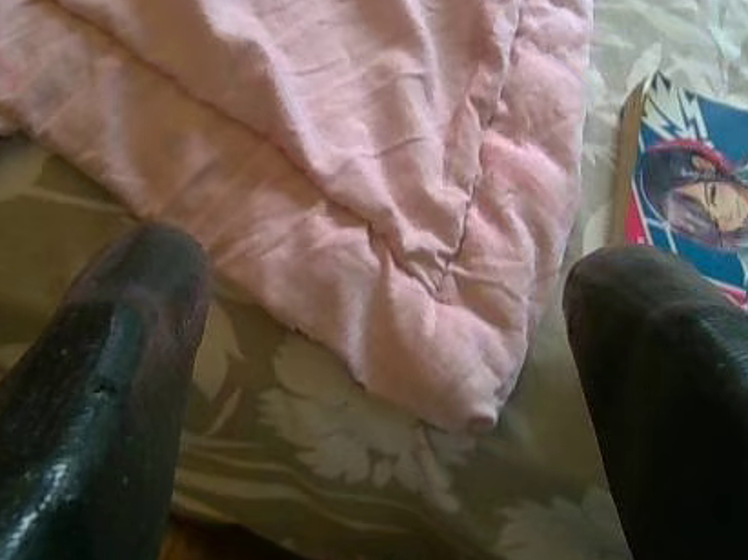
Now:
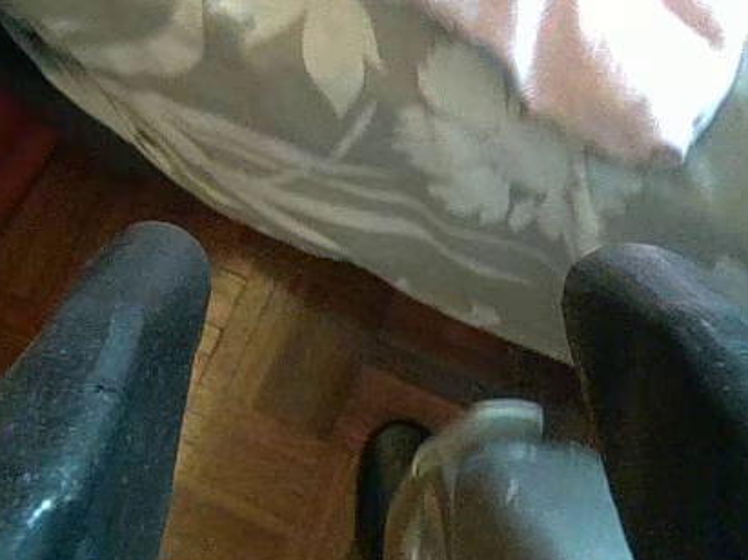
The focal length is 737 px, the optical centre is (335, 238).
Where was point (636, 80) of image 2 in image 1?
[446, 362]
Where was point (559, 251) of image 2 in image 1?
[420, 503]
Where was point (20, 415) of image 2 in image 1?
on the gripper
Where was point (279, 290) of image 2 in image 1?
[178, 547]
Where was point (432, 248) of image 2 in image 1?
[308, 507]
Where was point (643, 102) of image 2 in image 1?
[454, 380]
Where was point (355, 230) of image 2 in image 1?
[236, 496]
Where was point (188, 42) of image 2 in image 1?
hidden
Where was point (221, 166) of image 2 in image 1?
hidden
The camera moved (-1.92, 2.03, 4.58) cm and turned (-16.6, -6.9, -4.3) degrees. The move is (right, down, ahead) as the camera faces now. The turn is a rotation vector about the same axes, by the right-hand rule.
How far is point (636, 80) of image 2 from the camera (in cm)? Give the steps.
In image 1: (446, 362)
Lens distortion: small
Without the rotation = (446, 362) rotated by (16.6, 6.9, 4.3) degrees = (536, 159)
Parallax in x = 536 - 636 = -100 px
Pixels from centre = 536 - 335 = 201 px
Depth = (focal length * move right - pixels from centre * move ahead) / parallax = (737 * (-1.92) - 201 * 4.58) / (-100) = (-1415.04 - 920.58) / (-100) = -2335.62 / (-100) = 23.4 cm
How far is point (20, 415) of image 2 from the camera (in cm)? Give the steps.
In image 1: it moves with the camera, so can't triangulate
Depth: about 6.0 cm
